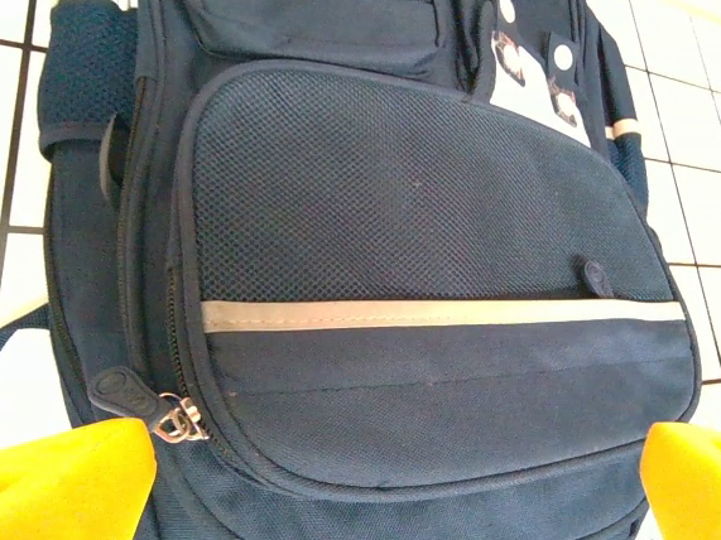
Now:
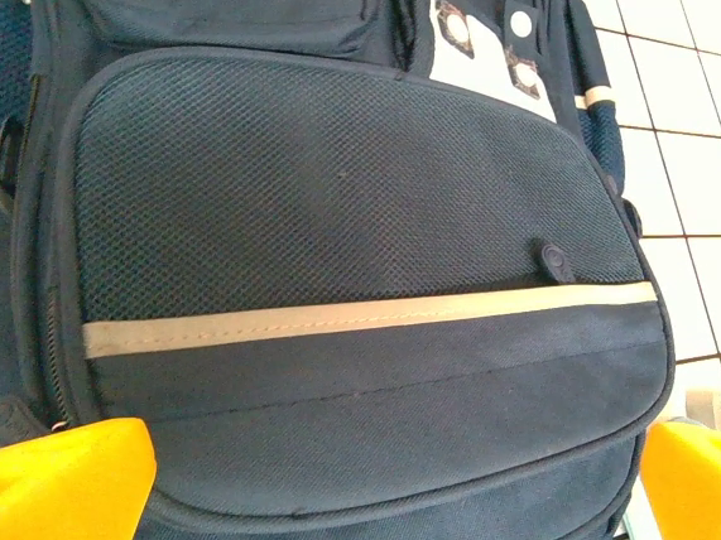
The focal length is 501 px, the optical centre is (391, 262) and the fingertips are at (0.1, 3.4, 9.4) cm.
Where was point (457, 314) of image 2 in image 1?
[513, 318]
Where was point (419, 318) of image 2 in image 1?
[481, 319]
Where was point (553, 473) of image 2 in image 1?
[590, 472]
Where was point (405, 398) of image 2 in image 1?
[471, 390]
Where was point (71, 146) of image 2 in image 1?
[190, 143]
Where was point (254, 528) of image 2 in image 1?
[345, 496]
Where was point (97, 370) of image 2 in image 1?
[214, 344]
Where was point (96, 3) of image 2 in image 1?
[203, 15]
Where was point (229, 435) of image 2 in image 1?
[322, 411]
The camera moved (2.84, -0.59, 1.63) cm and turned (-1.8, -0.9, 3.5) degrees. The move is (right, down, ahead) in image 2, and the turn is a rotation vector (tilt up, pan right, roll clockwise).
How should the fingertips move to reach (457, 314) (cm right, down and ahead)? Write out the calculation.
Match in image 1: (513, 318)
Lens distortion: small
Corrected for the turn = (513, 318) rotated by (1.8, 0.9, -3.5) degrees = (524, 295)
Disparity in x = 524 - 457 = 67 px
Pixels from centre = 524 - 391 = 133 px
Depth = (focal length · move right - pixels from centre · move ahead) / disparity = (501 · 2.84 - 133 · 1.63) / 67 = (1422.84 - 216.79) / 67 = 1206.05 / 67 = 18.0 cm
Right of the camera = (x - centre x) · depth / focal length = (457 - 391) · 18.0 / 501 = 2.4 cm
Down from the camera = (y - centre y) · depth / focal length = (314 - 262) · 18.0 / 501 = 1.9 cm
From the fingertips = (right, down, depth) - fingertips = (2.4, 1.9, 18.0) - (0.1, 3.4, 9.4) = (2.3, -1.5, 8.6) cm
Would closing now pinch that exact spot? no
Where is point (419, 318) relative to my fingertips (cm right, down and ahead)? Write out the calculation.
Match in image 1: (481, 319)
Lens distortion: small
Corrected for the turn = (481, 319) rotated by (1.8, 0.9, -3.5) degrees = (492, 297)
Disparity in x = 492 - 419 = 73 px
Pixels from centre = 492 - 391 = 101 px
Depth = (focal length · move right - pixels from centre · move ahead) / disparity = (501 · 2.84 - 101 · 1.63) / 73 = (1422.84 - 164.63) / 73 = 1258.21 / 73 = 17.2 cm
Right of the camera = (x - centre x) · depth / focal length = (419 - 391) · 17.2 / 501 = 1.0 cm
Down from the camera = (y - centre y) · depth / focal length = (318 - 262) · 17.2 / 501 = 1.9 cm
From the fingertips = (right, down, depth) - fingertips = (1.0, 1.9, 17.2) - (0.1, 3.4, 9.4) = (0.9, -1.5, 7.8) cm
Would closing now pinch that exact spot? no
